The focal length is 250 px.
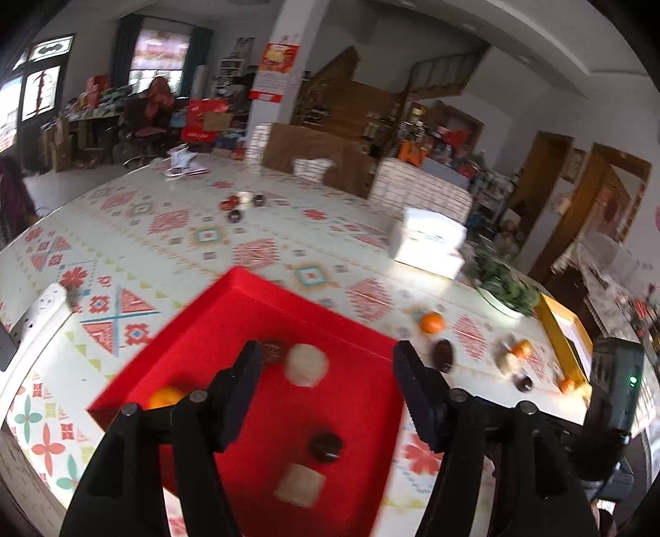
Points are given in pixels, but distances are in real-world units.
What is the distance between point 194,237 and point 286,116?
8.131 feet

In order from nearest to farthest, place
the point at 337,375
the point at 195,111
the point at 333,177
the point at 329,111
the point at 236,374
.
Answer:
the point at 236,374 < the point at 337,375 < the point at 333,177 < the point at 195,111 < the point at 329,111

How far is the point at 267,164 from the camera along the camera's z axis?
33.65 inches

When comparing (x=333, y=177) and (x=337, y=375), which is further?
(x=333, y=177)

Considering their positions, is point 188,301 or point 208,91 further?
point 208,91

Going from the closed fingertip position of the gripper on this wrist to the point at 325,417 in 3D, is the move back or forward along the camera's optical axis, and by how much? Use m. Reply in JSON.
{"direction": "forward", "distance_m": 0.074}

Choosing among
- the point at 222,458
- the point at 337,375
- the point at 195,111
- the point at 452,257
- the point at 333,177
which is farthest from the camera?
the point at 195,111

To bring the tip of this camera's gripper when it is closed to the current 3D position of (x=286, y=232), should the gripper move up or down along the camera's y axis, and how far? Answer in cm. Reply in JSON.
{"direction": "up", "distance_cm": 11.5}

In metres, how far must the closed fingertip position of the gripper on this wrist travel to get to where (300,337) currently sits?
0.14

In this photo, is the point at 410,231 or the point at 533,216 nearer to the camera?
the point at 410,231

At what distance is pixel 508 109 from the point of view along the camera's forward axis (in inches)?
114.72

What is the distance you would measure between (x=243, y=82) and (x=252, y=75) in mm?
124

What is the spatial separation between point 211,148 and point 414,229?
2.46 metres

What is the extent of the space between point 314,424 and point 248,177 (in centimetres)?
60.1

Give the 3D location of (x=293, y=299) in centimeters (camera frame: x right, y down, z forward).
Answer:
(-3.8, 2.2, 27.4)

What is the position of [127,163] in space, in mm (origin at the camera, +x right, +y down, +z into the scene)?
(-2533, -1446, 2185)

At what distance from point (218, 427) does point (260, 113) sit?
2.68 metres

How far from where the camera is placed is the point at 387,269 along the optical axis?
435 millimetres

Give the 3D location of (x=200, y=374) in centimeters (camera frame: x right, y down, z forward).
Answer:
(-11.8, 8.8, 19.9)

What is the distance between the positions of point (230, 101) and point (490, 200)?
3764 millimetres

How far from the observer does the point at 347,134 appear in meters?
3.12

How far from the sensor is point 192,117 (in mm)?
1898

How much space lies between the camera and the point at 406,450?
0.641ft

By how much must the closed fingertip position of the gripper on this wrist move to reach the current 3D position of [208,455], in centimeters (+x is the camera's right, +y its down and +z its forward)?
(-3.1, 1.1, -8.2)

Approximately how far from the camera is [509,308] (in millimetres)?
428

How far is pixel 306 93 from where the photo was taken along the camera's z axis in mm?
2828

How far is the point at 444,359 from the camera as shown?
0.875ft
